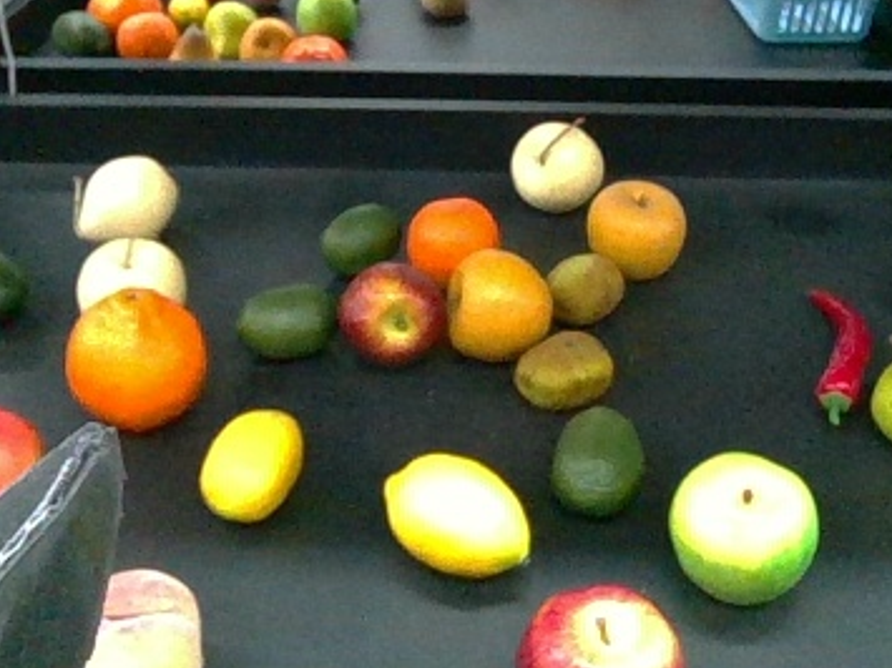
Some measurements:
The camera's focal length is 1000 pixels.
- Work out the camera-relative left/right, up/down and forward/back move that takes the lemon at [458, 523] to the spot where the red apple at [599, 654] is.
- 6.8 centimeters right, 3.6 centimeters down, 10.2 centimeters back
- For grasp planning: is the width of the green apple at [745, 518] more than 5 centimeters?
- Yes
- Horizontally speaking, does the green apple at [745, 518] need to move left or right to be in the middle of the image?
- Left
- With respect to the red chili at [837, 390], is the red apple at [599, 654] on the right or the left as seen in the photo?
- Left
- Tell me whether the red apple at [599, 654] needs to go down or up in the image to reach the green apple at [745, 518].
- Up
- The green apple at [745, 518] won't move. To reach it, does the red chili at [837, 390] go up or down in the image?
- Down
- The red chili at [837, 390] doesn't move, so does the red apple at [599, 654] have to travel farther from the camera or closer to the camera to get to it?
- Farther
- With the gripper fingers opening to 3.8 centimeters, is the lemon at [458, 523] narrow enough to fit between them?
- No
